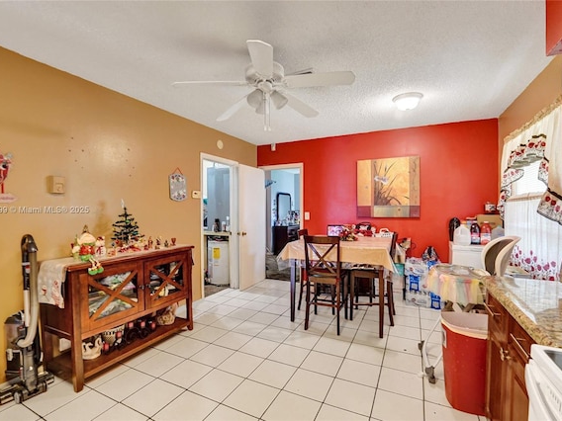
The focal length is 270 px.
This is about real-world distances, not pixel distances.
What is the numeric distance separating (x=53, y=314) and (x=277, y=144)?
3.92 m

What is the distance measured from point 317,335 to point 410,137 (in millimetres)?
3104

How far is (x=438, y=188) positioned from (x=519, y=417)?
333 centimetres

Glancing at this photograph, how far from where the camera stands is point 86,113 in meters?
2.48

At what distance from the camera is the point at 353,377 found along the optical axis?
212 centimetres

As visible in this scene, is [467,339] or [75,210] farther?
[75,210]

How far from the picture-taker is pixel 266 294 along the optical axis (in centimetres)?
416

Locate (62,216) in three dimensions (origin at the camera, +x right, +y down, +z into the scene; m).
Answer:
(-1.87, 0.05, 2.30)

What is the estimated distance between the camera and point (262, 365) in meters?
2.29

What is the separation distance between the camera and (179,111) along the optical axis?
3311 millimetres

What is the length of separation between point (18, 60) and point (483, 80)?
154 inches

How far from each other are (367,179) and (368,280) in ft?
5.08

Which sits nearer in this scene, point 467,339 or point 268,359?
point 467,339

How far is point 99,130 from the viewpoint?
102 inches

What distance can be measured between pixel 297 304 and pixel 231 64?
9.81 feet

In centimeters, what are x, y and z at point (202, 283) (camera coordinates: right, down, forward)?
(-112, 103, 384)

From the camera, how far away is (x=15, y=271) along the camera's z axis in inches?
79.8

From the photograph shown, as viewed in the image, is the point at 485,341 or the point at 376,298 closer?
the point at 485,341

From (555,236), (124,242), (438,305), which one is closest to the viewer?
(555,236)

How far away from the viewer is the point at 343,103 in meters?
3.07

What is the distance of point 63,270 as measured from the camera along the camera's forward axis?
75.0 inches

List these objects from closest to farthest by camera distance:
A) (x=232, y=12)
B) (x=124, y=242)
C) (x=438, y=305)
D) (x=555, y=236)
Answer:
(x=232, y=12)
(x=555, y=236)
(x=124, y=242)
(x=438, y=305)

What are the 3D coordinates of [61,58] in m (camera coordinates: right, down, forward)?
(-1.73, -1.20, 2.13)
